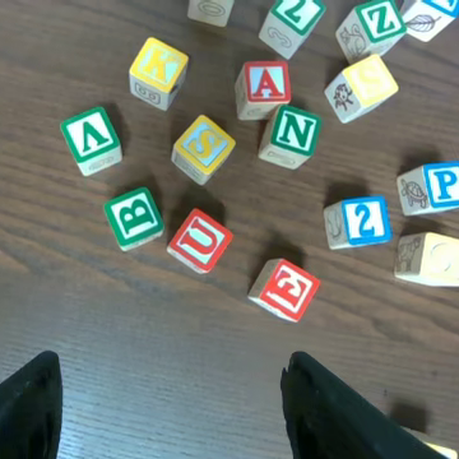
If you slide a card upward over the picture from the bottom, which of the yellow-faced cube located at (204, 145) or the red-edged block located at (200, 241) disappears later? The yellow-faced cube
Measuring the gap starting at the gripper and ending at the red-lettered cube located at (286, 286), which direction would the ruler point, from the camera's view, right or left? Right
